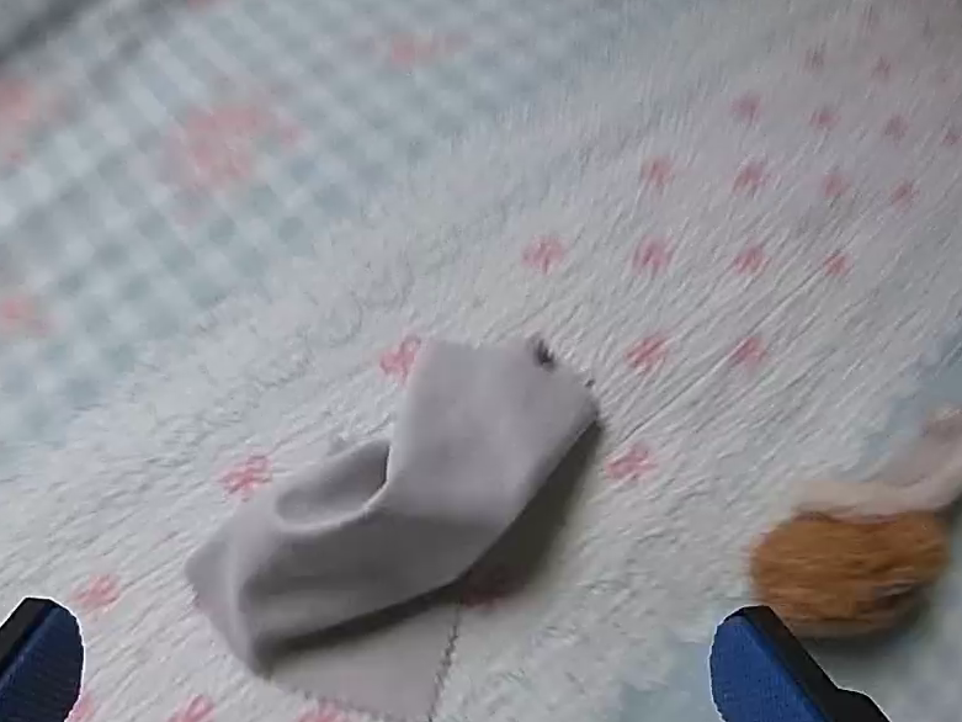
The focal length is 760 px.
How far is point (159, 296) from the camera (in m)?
0.25
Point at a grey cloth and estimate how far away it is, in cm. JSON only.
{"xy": [400, 504], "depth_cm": 18.6}
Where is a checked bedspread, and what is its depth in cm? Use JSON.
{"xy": [277, 73], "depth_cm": 28.4}
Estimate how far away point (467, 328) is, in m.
0.25
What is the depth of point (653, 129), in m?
0.28
